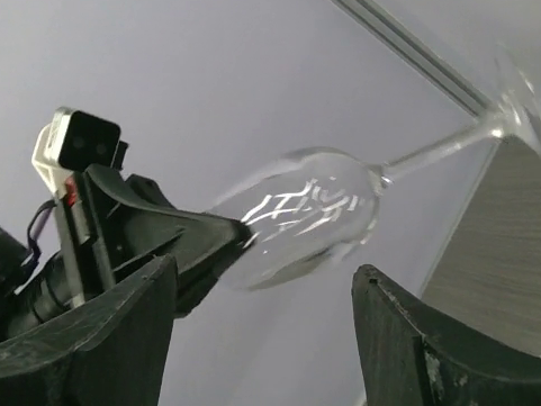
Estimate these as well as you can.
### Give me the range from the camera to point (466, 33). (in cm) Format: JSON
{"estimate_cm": 74.7}

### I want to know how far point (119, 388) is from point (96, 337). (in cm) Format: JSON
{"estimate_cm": 1.5}

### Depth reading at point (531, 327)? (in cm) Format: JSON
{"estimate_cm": 55.0}

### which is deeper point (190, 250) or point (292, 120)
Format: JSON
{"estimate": "point (292, 120)"}

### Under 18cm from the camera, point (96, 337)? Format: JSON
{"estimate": true}

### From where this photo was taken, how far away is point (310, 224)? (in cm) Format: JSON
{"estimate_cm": 26.3}

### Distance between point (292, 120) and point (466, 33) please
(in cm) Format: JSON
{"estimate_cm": 29.5}

